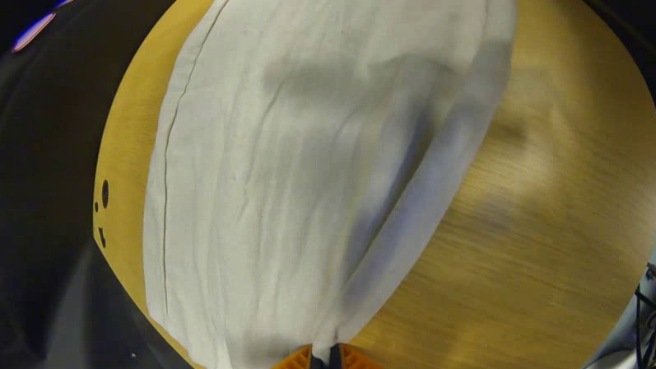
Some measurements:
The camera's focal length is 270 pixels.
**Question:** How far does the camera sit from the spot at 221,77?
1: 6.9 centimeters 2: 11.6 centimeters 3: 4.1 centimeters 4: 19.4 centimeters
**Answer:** 4

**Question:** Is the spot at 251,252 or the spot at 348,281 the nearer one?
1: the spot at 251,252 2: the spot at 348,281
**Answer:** 2

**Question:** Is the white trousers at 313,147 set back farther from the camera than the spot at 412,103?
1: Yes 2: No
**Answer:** 1

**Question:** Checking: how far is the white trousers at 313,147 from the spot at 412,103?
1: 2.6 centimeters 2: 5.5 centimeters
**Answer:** 2

